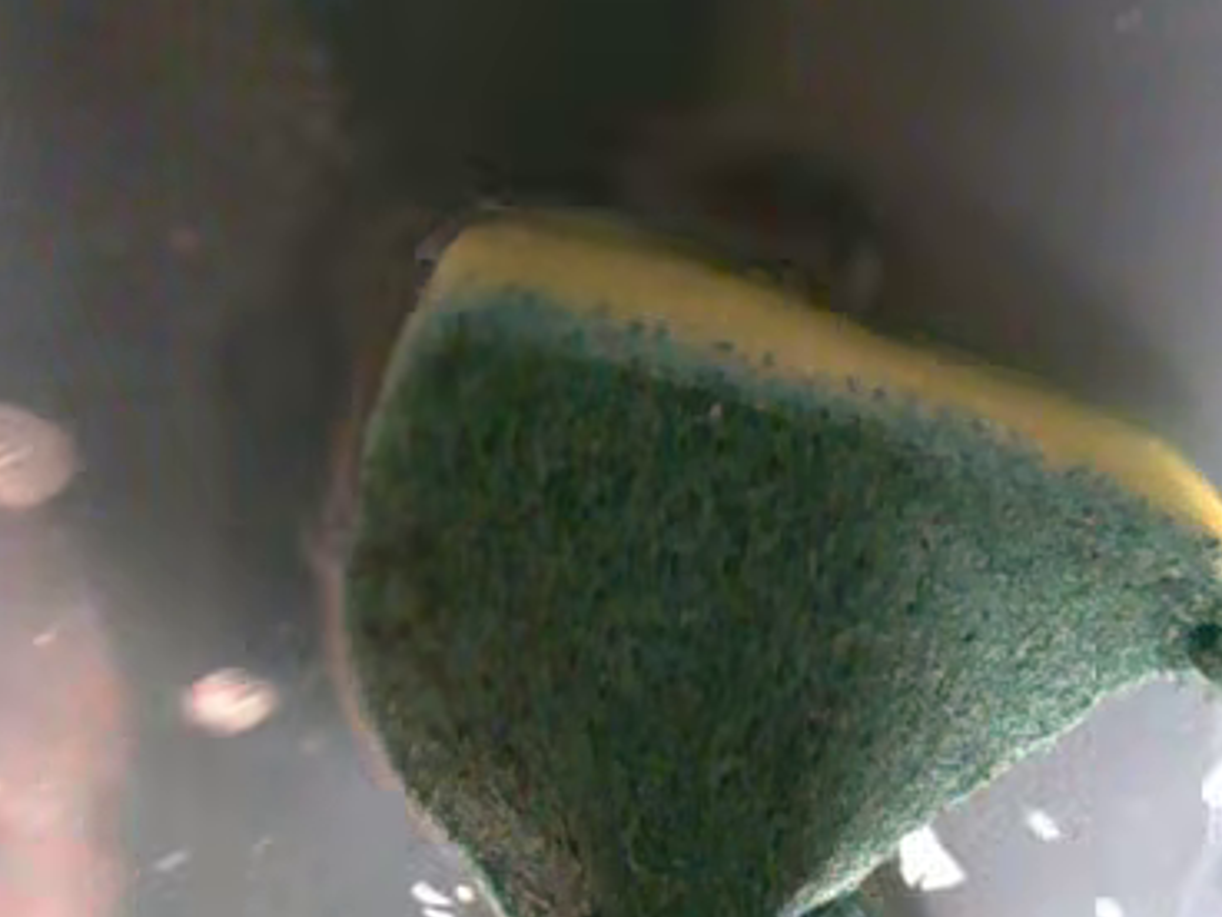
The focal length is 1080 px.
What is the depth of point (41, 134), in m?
0.07
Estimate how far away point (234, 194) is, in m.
0.08
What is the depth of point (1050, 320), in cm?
8.5
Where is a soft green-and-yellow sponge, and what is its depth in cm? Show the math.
Pixel: (735, 626)
Edges: (419, 306), (915, 825)
Size in pixels = √((915 - 419)² + (825 - 306)²) = 718 px
Actual size ≈ 5.7 cm
Depth = focal length × actual size / size in pixels = 1080 × 5.7 / 718 = 8.6 cm
